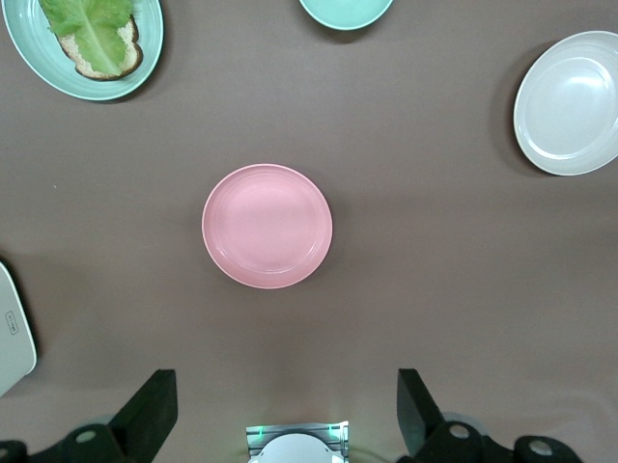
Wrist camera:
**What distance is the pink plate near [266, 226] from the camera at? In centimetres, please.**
59.3 cm

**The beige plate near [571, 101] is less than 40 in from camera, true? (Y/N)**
Y

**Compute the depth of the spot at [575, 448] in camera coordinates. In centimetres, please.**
74.2 cm

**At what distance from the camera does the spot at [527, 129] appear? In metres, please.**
0.543 m

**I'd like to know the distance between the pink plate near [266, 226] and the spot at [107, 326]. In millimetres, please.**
330 mm

